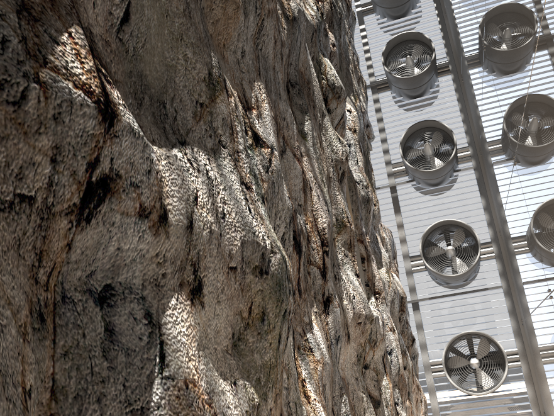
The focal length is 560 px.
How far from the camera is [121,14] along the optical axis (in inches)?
120

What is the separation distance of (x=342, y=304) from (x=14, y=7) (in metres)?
5.25

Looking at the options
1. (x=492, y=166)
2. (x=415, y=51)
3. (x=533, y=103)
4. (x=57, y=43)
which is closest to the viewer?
(x=57, y=43)

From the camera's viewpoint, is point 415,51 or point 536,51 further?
point 415,51

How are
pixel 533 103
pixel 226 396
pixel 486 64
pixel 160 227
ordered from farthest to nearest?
1. pixel 486 64
2. pixel 533 103
3. pixel 226 396
4. pixel 160 227

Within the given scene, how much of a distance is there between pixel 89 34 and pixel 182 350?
151 cm

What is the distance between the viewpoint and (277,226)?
189 inches

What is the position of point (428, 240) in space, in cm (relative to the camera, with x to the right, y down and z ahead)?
(442, 95, 1618)

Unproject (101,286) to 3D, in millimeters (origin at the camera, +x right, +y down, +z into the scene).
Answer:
(-769, 342, 2454)

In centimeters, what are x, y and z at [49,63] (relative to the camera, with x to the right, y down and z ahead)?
(-86, -54, 213)

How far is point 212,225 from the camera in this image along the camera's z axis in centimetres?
315

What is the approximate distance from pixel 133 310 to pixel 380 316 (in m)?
7.21

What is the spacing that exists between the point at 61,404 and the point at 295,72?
5.79 m

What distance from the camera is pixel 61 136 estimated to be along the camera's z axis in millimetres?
2107

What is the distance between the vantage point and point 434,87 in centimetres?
1793

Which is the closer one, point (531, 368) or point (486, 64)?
point (486, 64)

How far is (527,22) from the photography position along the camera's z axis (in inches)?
274

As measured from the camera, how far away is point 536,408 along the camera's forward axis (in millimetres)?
14462

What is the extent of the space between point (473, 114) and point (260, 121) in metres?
13.0

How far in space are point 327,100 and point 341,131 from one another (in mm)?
951

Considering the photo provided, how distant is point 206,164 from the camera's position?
349 cm

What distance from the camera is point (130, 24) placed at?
3.12 metres

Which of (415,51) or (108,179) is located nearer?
(108,179)
